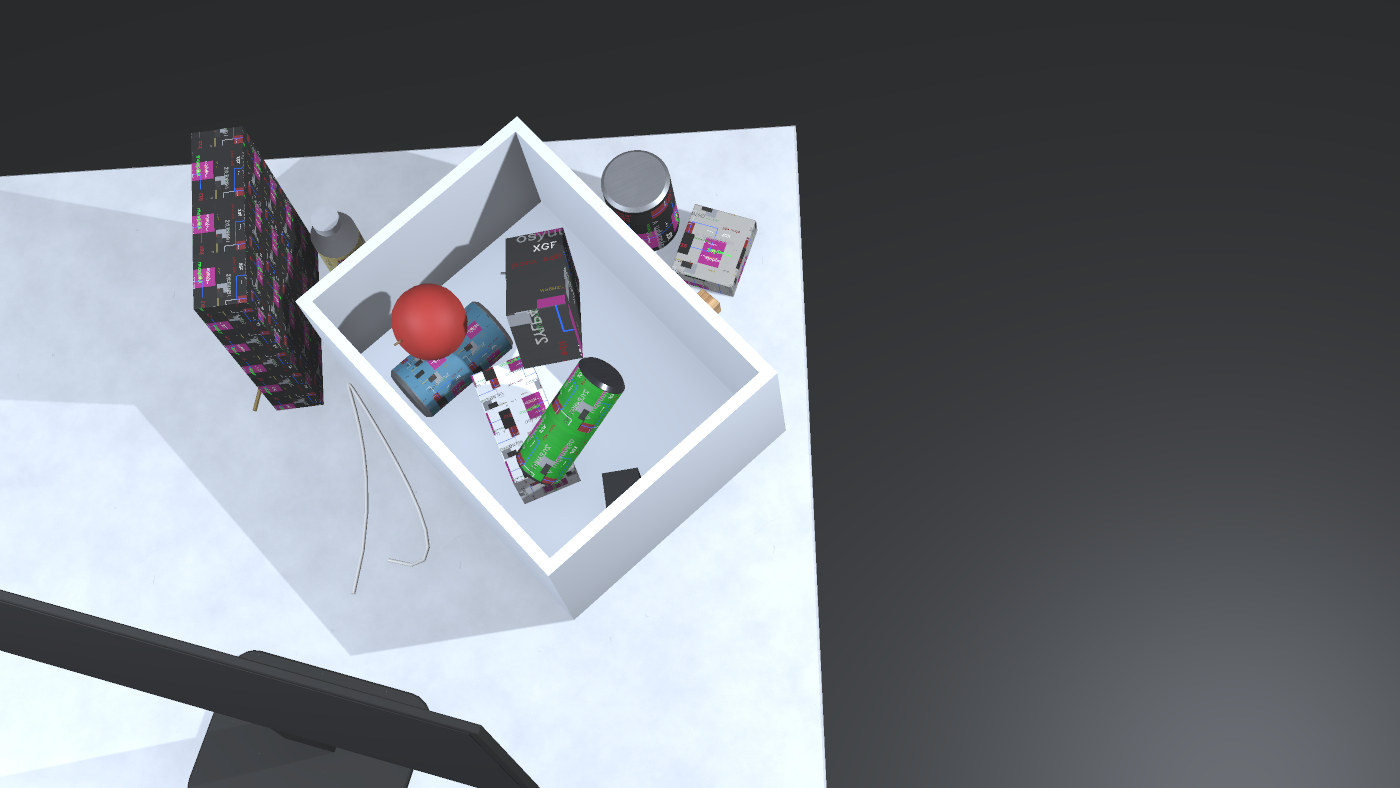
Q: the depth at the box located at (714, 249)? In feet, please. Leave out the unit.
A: 7
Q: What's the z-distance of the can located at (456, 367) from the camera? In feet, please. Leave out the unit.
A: 7
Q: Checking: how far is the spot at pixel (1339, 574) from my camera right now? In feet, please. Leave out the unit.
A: 9
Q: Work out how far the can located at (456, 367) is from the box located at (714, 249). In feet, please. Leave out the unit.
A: 1
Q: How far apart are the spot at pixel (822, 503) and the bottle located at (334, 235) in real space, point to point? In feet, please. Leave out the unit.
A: 3
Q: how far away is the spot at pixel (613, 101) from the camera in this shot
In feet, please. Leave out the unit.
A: 10
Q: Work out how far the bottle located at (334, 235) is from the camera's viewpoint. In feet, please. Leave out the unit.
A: 7
